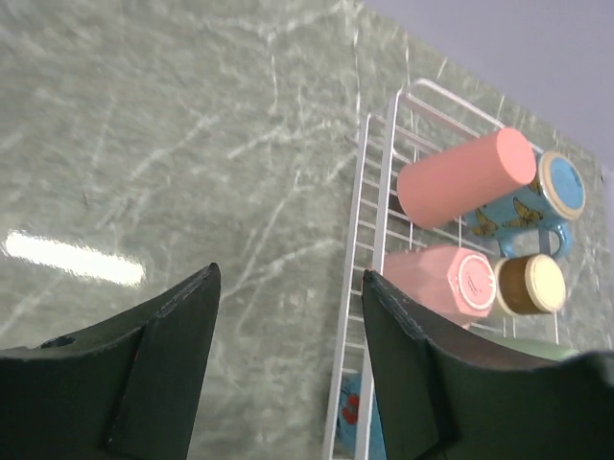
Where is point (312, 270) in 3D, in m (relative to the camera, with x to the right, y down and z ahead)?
(0.007, 0.044, 0.428)

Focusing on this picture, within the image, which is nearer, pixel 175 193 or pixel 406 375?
pixel 406 375

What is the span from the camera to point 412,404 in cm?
8.1

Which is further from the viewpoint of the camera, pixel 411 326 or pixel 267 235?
pixel 267 235

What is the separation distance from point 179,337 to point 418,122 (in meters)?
0.55

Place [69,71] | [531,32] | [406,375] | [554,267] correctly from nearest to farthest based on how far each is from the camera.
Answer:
[406,375] → [69,71] → [554,267] → [531,32]

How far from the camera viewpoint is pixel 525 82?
2.221 ft

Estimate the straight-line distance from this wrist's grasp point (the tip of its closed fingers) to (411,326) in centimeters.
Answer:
6.7

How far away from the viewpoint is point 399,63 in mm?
585

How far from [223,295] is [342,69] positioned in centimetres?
35.4

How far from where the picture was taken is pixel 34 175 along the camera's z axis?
1.057 ft

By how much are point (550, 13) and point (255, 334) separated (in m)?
0.62

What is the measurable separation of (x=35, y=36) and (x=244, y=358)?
1.194 feet

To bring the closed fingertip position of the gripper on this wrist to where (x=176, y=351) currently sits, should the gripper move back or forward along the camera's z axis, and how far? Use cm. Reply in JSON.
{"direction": "back", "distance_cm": 4.8}

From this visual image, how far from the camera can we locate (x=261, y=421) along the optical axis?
0.36 meters

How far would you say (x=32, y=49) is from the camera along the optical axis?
1.129 feet

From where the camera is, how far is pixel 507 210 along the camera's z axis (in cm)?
44.9

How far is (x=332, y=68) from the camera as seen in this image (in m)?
0.52

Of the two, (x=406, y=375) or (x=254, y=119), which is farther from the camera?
(x=254, y=119)

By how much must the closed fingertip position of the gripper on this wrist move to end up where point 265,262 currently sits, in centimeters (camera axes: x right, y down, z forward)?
(-3.7, 1.4, 25.5)

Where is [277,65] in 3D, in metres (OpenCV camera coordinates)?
(-0.035, -0.211, 0.472)

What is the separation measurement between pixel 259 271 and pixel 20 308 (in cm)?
20.7

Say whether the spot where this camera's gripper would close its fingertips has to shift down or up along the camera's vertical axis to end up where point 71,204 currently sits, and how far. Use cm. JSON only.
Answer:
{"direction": "up", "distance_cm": 4.2}

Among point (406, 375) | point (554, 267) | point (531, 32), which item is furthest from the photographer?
point (531, 32)

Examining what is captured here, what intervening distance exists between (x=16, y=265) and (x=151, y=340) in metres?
0.29

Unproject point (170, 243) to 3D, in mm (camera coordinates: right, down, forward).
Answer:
(-131, 11, 362)

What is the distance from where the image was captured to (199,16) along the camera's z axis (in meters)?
0.43
